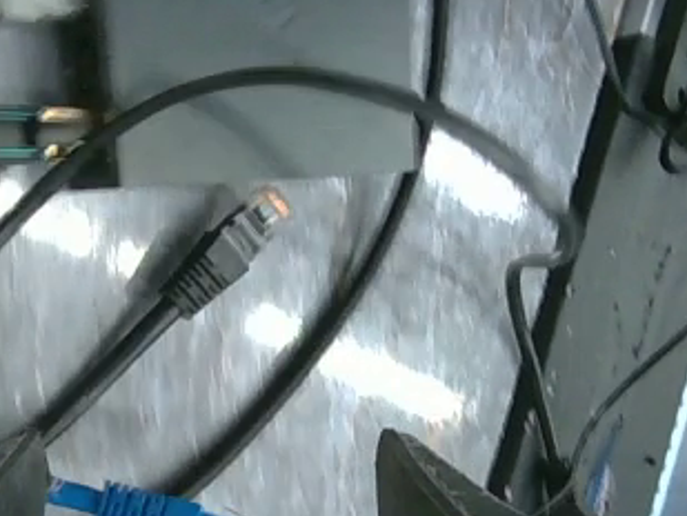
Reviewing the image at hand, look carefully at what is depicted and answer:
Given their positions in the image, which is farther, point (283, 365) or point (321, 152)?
point (283, 365)

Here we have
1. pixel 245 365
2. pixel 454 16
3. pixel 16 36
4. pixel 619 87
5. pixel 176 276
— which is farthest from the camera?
pixel 619 87

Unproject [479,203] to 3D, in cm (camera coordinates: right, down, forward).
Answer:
(4.8, -1.9, 32.7)

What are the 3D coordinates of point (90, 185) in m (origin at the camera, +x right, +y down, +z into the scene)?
(-0.062, -0.018, 0.209)

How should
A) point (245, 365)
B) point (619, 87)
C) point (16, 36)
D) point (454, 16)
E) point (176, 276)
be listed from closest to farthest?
point (16, 36) → point (176, 276) → point (245, 365) → point (454, 16) → point (619, 87)

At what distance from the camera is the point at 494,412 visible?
341mm

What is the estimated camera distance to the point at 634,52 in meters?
0.395

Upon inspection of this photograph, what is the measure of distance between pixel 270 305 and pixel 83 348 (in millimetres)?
63

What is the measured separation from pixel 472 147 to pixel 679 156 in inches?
5.54

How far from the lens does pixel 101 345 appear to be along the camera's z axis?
0.217 meters

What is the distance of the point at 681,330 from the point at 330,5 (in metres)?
0.278

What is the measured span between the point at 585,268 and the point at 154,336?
0.216 m

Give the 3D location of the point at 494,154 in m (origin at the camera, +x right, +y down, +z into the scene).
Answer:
(0.053, -0.037, 0.332)

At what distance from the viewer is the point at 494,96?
33.0cm

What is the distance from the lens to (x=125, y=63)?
20.1cm

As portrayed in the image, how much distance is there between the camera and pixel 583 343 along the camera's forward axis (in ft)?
1.244

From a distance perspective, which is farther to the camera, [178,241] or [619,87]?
[619,87]

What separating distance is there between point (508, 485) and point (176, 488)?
161 millimetres

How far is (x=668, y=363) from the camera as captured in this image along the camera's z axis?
0.427 metres

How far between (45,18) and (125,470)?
0.115 m

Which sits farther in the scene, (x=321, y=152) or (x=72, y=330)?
(x=321, y=152)

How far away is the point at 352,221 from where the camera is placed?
281 millimetres

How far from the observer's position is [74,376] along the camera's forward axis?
0.694 feet
